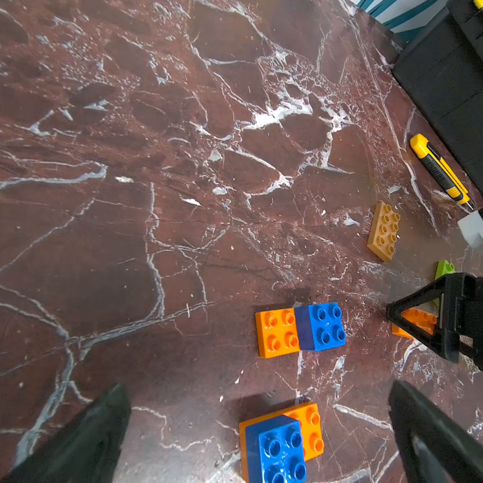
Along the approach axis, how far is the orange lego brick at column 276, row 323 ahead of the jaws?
Around 9.6 centimeters
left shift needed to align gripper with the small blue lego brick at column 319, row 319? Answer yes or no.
No
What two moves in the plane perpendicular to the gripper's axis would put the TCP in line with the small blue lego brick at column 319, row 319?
Right: 4.7 centimeters, down: 5.4 centimeters
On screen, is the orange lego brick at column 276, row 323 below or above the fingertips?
Above
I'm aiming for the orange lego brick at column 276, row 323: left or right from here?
Right
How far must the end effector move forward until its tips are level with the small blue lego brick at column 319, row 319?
Around 9.5 centimeters
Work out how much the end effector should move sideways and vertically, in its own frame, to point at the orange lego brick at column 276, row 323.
Right: 1.5 centimeters, down: 5.8 centimeters
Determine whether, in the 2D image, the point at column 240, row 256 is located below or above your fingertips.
Above
